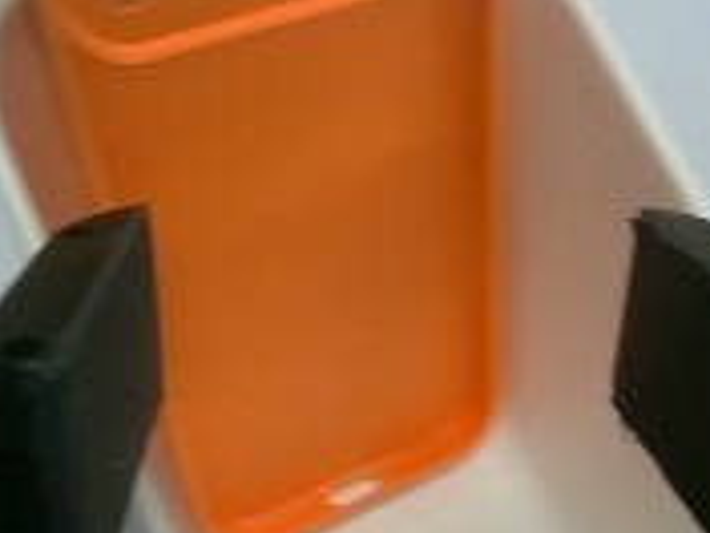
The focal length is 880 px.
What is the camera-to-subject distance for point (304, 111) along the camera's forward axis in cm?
14.8

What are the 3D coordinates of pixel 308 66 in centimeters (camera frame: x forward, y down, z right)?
(14.5, -3.2, -0.8)

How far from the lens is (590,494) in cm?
19.4

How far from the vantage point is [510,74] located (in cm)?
16.3

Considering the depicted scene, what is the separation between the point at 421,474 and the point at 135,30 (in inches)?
4.62

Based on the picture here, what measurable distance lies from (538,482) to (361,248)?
0.258 feet

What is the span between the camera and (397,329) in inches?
7.10

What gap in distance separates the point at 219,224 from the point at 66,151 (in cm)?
2.8

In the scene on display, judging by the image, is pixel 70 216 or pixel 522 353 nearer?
pixel 70 216

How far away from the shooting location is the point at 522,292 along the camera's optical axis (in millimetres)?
184

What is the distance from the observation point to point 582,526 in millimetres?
201

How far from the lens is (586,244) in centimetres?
16.3

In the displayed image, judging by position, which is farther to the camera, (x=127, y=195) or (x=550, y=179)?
(x=550, y=179)

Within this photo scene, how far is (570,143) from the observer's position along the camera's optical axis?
0.518 ft

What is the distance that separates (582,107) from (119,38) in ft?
0.25

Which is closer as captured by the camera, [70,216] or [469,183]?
[70,216]

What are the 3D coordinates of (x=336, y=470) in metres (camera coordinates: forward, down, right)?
(0.194, 0.046, -0.004)

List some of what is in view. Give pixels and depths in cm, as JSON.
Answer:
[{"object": "orange phone case", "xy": [296, 187], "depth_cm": 15.4}]
